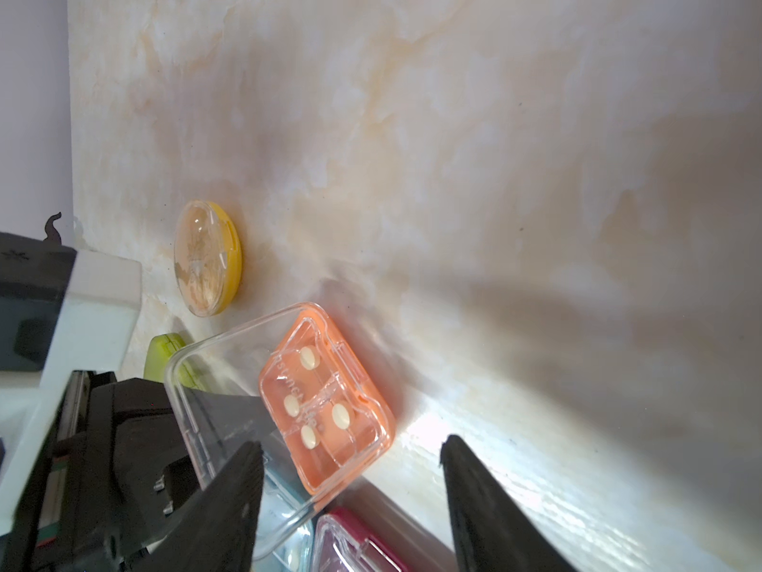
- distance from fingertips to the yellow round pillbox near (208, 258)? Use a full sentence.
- Distance from the claw tips to the yellow round pillbox near (208, 258) is estimated at 17.0 centimetres.
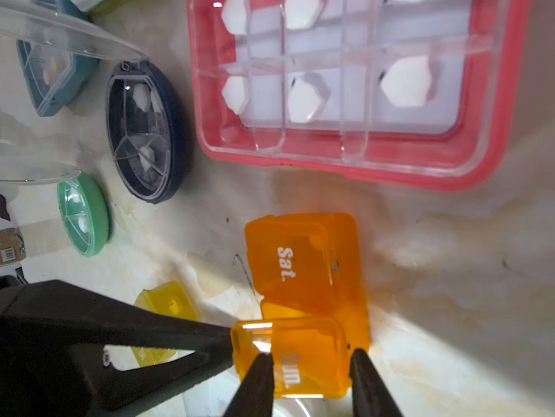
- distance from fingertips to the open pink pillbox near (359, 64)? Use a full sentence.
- Distance from the claw tips to the open pink pillbox near (359, 64) is estimated at 9.5 centimetres.
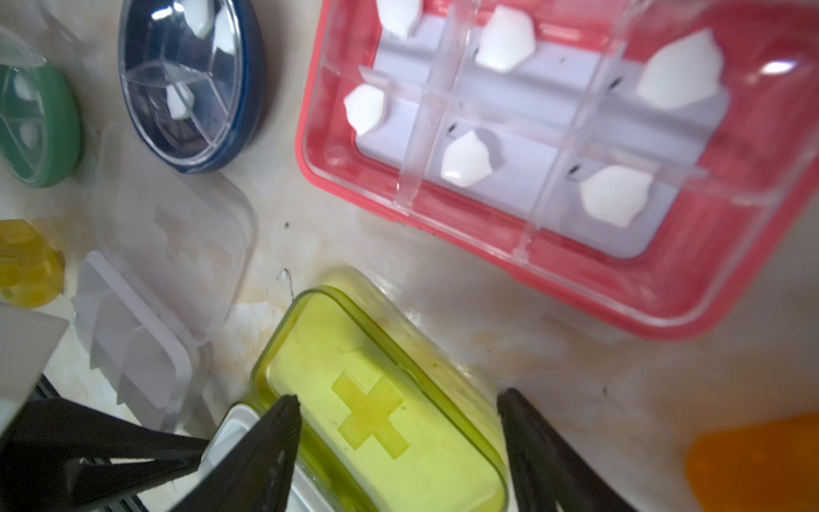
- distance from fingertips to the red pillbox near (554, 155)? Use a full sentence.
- Distance from the claw tips to the red pillbox near (554, 155) is estimated at 8.7 centimetres.
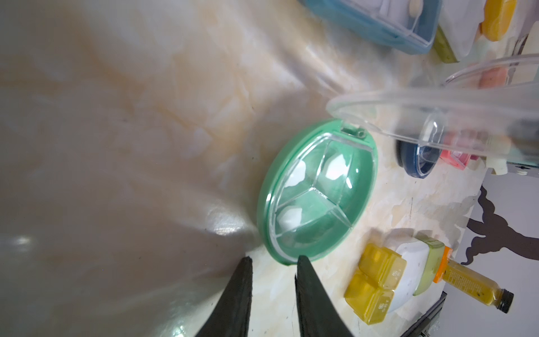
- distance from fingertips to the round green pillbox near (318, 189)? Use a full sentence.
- Distance from the claw tips to the round green pillbox near (318, 189) is estimated at 4.6 centimetres.
